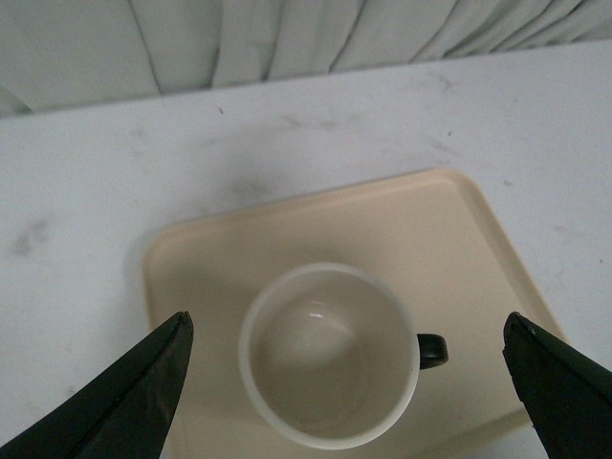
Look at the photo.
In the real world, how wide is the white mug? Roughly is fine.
about 91mm
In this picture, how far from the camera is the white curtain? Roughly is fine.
about 282mm
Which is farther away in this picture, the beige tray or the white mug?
the beige tray
